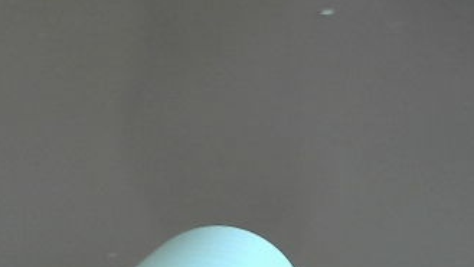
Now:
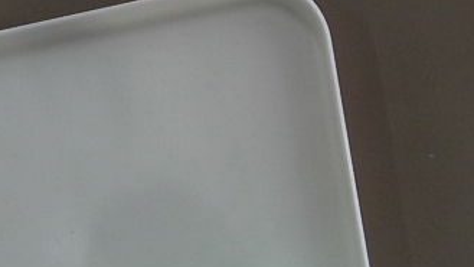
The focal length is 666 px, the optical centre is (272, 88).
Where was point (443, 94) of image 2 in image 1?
out of view
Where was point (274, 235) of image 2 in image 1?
out of view
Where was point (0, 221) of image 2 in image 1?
out of view
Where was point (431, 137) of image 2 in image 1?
out of view
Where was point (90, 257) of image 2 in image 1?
out of view
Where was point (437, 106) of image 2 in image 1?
out of view
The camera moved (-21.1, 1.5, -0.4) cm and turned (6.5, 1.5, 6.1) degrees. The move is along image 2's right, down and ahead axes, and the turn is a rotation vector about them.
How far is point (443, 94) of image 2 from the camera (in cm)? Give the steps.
Same point in image 1: out of view, so can't triangulate
Depth ~ 28.9 cm
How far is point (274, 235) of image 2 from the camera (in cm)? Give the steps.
Same point in image 1: out of view, so can't triangulate
Depth ~ 30.5 cm
